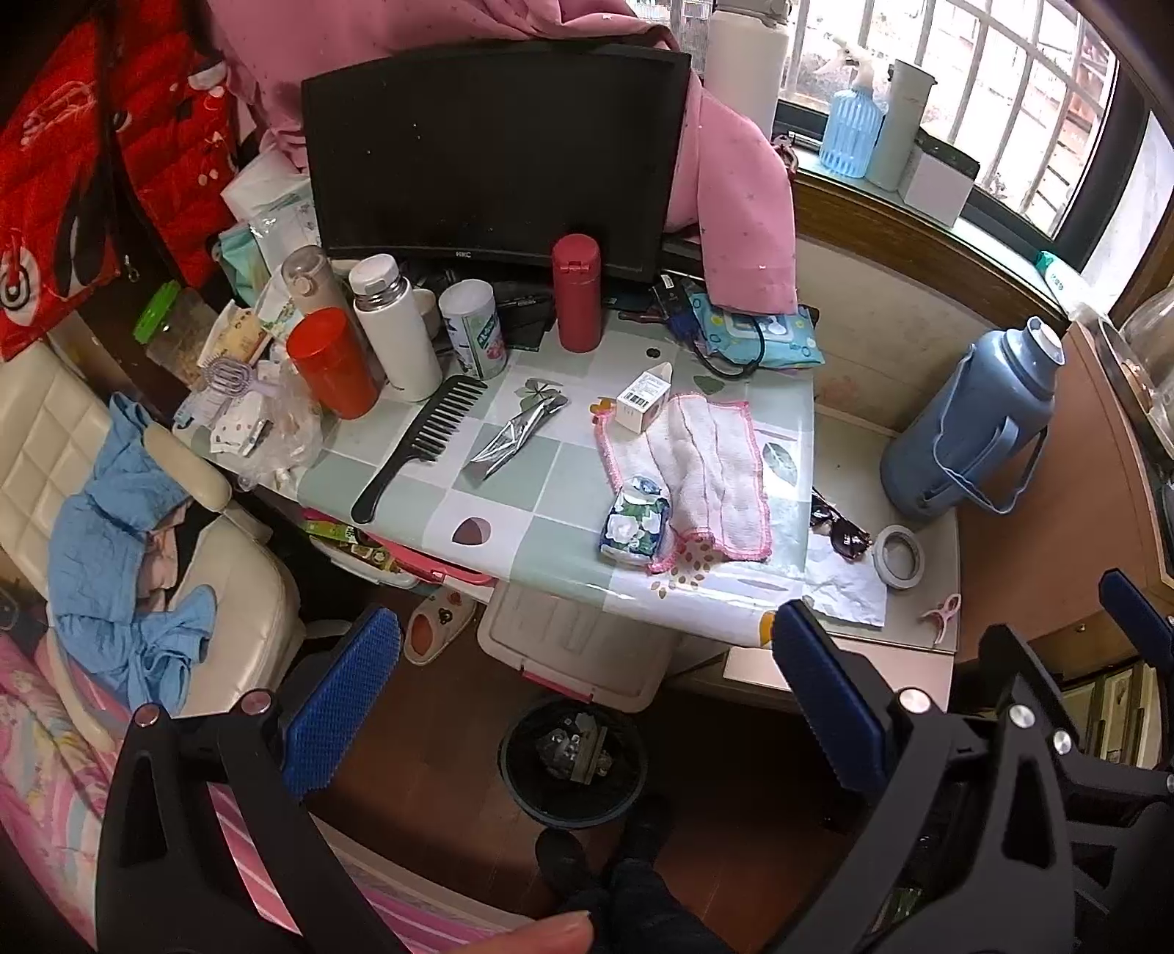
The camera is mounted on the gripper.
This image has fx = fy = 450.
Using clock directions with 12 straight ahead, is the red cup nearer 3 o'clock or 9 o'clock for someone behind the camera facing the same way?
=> 9 o'clock
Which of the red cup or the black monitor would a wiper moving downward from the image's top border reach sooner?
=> the black monitor
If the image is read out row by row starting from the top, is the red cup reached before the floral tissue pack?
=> yes
